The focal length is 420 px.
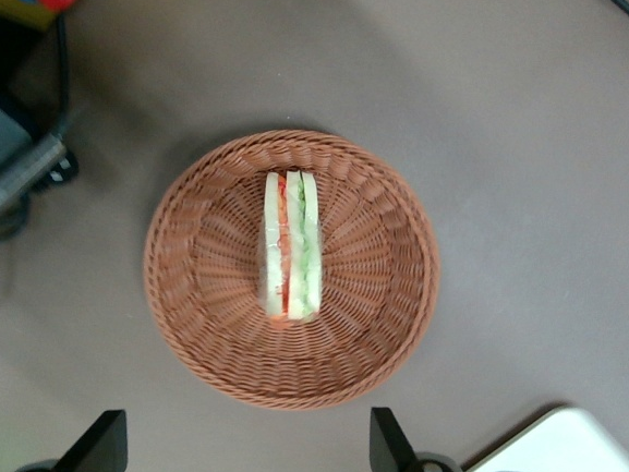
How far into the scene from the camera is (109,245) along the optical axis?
464mm

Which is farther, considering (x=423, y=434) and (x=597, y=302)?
(x=423, y=434)

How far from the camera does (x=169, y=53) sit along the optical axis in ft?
1.382

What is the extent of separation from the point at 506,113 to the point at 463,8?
0.112 metres

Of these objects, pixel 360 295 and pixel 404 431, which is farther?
pixel 404 431

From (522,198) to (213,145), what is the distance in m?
0.336

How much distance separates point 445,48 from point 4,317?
56.9 centimetres

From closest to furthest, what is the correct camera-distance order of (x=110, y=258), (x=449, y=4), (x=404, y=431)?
(x=449, y=4), (x=110, y=258), (x=404, y=431)

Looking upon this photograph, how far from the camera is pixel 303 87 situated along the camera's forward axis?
1.413 feet

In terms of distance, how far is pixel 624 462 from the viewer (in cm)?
53.8

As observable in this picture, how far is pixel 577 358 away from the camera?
1.655 feet

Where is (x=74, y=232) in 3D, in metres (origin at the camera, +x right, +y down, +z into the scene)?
(-0.265, -0.004, 0.461)

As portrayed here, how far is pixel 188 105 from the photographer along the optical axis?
432mm

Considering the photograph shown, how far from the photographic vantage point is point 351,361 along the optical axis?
469 mm

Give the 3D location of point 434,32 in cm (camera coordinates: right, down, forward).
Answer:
(11.8, -20.1, 42.1)

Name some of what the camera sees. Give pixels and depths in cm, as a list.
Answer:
- basket [291, 267]: 36.5 cm
- sandwich [289, 244]: 37.5 cm

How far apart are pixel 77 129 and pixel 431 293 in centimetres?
40.0

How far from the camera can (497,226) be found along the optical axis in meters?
0.467
